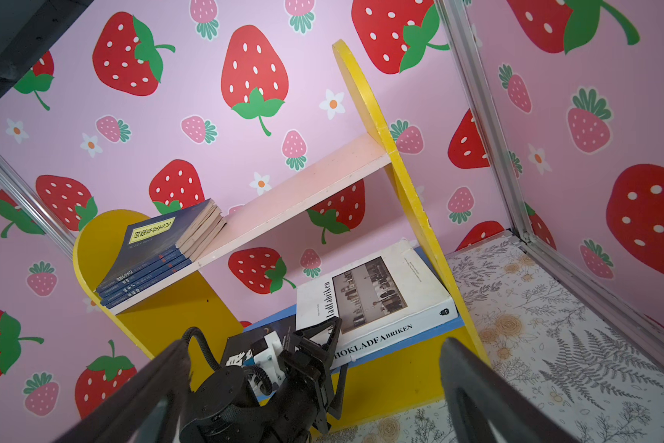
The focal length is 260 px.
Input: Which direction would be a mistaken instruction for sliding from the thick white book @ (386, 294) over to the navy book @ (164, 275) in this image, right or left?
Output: right
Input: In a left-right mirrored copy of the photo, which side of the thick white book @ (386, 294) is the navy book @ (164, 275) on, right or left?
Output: right
